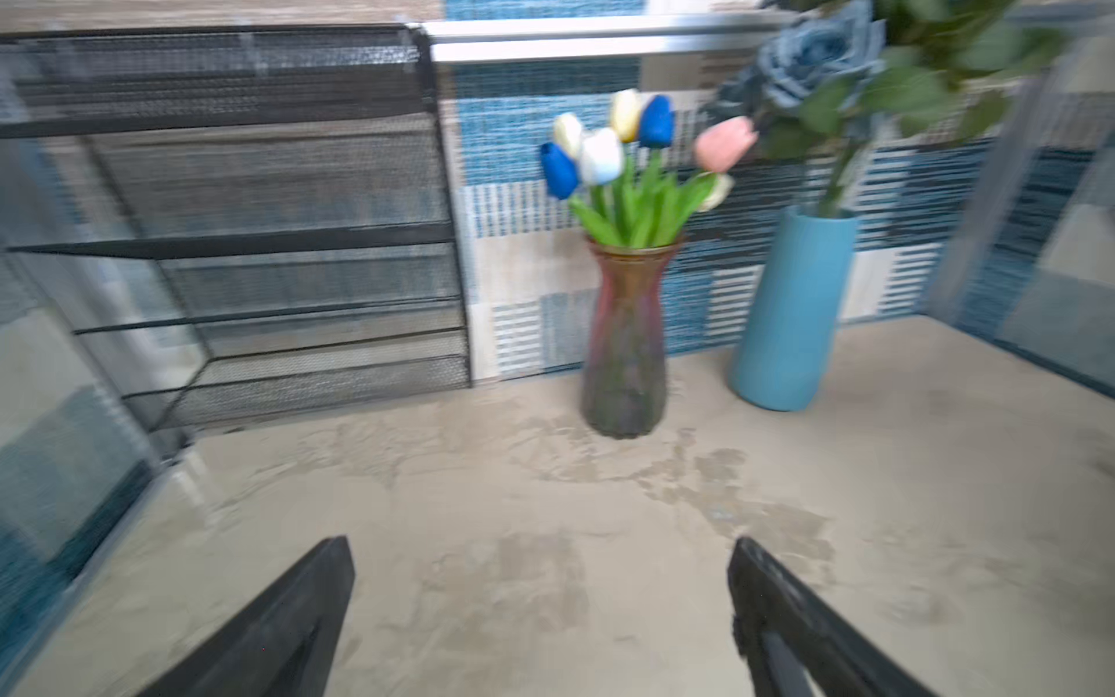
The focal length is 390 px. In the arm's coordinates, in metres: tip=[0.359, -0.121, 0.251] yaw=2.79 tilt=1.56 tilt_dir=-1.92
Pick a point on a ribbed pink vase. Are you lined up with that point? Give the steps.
Ribbed pink vase: at (625, 366)
Spot straight below the gripper: below the image
Offset right in the image ≈ 0.092 m
Offset up in the image ≈ 0.293 m
Image right, in the arm's axes = (cos(yaw), sin(yaw)) = (cos(2.79), sin(2.79)) = (-0.939, 0.344)
Image up, in the arm's axes = (-sin(yaw), cos(yaw)) = (-0.344, -0.939)
Move = offset right × image right + offset up × image up = 0.092 × (-0.939, 0.344) + 0.293 × (-0.344, -0.939) = (-0.187, -0.243) m
Goal = tip + move = (0.359, -0.121) + (-0.187, -0.243) = (0.172, -0.364) m
Distance to move = √((-0.187)² + (-0.243)²) = 0.307 m
Lined up (within 0.02 m)? 0.307 ≥ 0.02, so no
